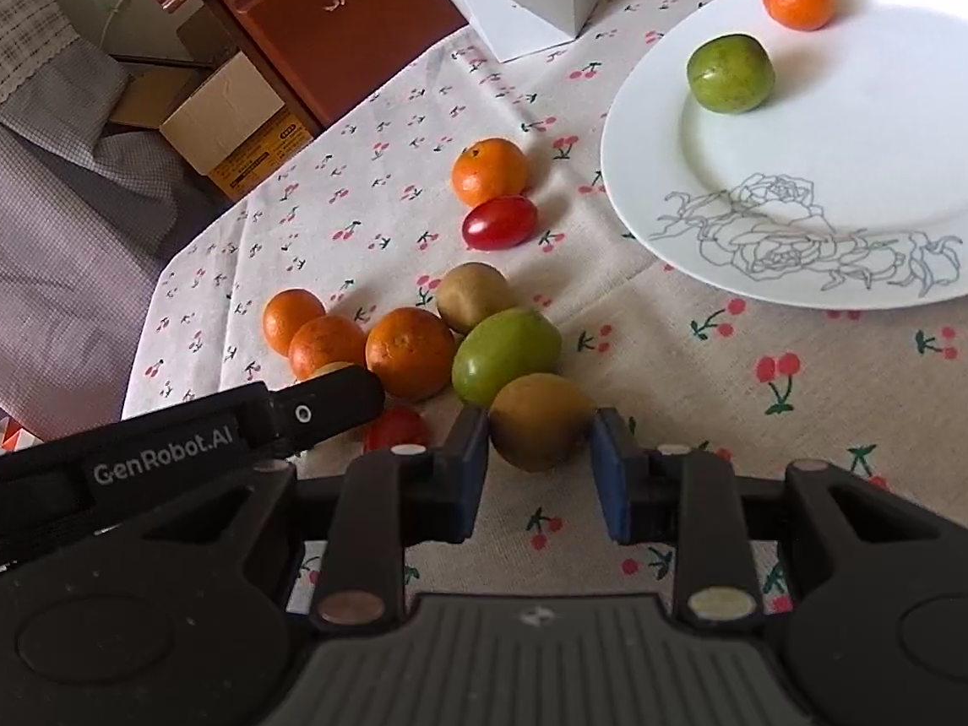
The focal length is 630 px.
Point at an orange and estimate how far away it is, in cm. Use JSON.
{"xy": [410, 349], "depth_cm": 20.2}
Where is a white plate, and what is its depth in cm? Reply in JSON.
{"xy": [945, 135], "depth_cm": 17.3}
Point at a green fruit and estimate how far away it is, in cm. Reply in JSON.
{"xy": [729, 71], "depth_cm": 21.0}
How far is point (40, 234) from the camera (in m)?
0.43
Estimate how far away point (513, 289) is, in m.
0.23
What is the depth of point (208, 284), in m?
0.37
